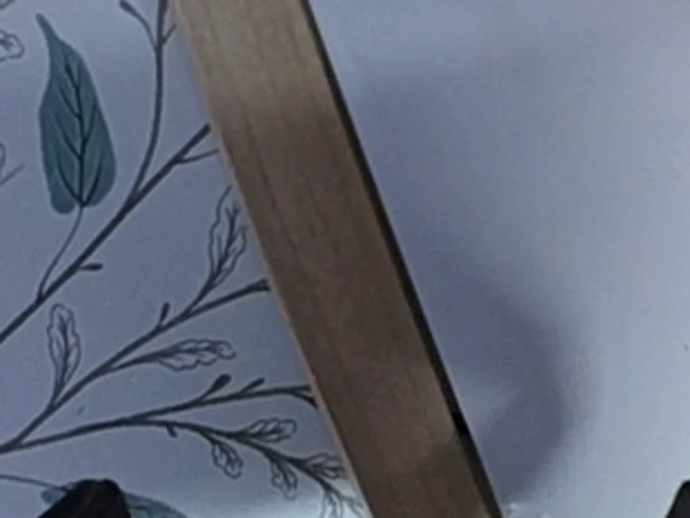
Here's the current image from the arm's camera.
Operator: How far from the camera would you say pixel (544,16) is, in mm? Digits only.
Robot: 138
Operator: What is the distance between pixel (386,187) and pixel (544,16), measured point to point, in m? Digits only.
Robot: 0.046
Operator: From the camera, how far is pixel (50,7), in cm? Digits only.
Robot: 12.5
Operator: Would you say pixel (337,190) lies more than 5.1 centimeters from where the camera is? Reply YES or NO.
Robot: YES
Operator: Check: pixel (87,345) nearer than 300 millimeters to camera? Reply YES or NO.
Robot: YES
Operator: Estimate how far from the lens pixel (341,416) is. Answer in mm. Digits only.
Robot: 133
